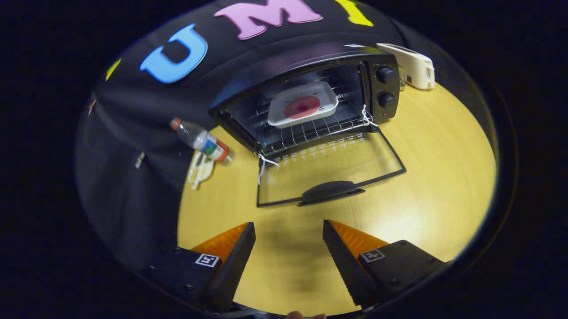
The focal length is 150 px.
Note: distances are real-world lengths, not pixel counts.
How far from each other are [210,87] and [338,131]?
22.00 inches

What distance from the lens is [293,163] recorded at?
0.307m

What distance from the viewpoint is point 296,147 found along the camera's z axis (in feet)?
0.998

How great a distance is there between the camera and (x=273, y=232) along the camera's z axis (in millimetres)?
259

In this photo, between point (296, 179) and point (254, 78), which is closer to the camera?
point (254, 78)

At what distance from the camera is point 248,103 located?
12.58 inches

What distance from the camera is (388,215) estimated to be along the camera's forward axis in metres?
0.188

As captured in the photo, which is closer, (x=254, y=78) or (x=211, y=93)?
(x=254, y=78)

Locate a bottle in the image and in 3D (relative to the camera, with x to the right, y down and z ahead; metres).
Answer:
[200,140], at (-0.210, -0.069, 0.300)

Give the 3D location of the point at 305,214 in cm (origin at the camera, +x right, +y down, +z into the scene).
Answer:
(3.2, 10.3, 25.1)

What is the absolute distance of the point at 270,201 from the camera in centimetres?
29.2

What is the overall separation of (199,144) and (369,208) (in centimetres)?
39.2

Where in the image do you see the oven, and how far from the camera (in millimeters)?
(306, 93), 293 millimeters

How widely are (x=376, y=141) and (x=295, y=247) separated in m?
0.279

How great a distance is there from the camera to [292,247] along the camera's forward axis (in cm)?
23.1

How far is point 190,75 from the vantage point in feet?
1.235

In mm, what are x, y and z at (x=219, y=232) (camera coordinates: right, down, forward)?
(-180, 203, 312)

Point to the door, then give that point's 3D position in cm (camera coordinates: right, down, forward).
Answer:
(330, 170), at (8.1, 1.2, 26.7)

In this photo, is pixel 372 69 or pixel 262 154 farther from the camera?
pixel 262 154

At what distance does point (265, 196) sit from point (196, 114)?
1.932ft
